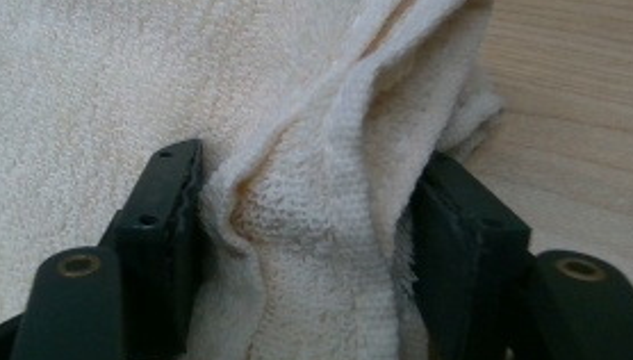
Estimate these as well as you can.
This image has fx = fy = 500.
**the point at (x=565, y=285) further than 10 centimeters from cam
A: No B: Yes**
A: No

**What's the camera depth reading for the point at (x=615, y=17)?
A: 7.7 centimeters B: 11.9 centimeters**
B: 11.9 centimeters

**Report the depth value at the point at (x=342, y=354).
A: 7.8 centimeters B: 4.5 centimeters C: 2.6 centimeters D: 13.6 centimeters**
A: 7.8 centimeters

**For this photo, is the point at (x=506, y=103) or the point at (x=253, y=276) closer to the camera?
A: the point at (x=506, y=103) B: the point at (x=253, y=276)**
B: the point at (x=253, y=276)

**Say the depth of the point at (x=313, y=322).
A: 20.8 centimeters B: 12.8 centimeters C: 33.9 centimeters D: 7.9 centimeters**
D: 7.9 centimeters

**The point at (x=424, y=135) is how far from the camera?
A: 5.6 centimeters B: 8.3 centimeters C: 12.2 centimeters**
B: 8.3 centimeters

